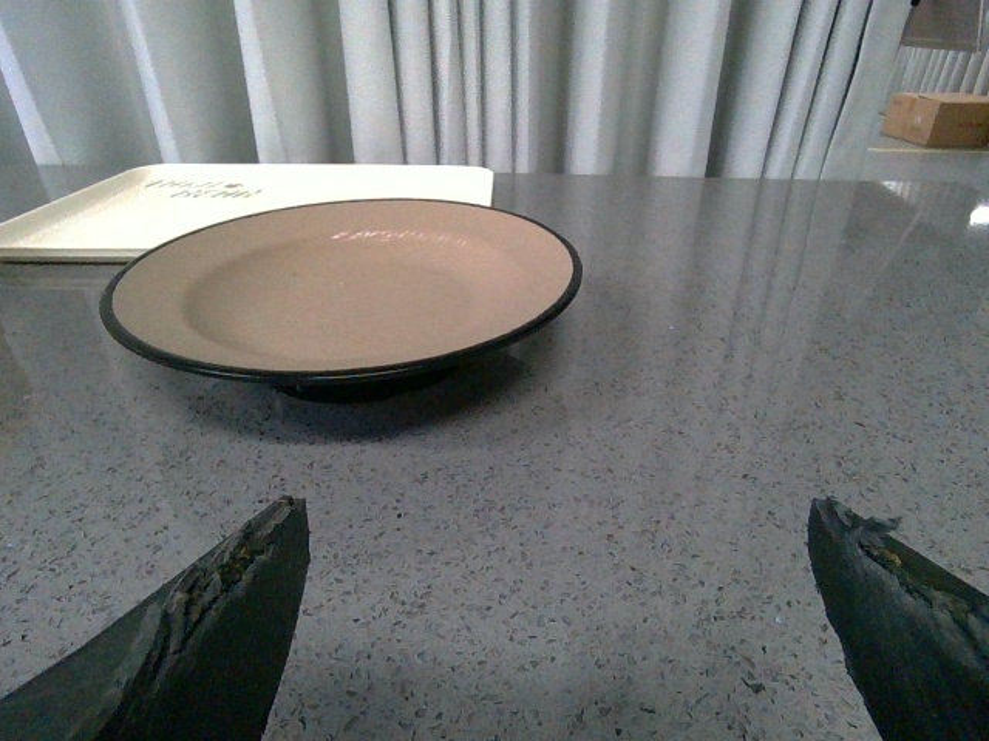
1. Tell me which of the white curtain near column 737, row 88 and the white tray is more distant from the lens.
the white curtain
